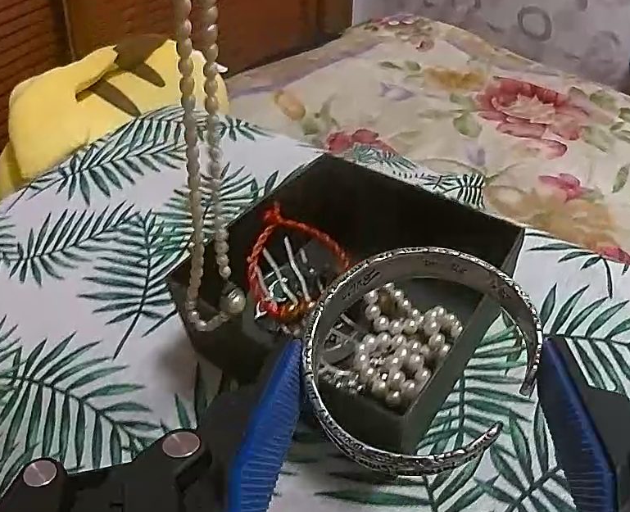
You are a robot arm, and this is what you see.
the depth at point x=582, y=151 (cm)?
91.6 cm
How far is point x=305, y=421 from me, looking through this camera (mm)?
233 mm
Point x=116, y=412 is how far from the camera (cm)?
24.1 cm
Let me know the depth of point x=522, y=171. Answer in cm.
85.1 cm
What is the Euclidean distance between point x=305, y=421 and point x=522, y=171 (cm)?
76.1 cm
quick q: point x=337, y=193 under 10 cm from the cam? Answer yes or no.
no
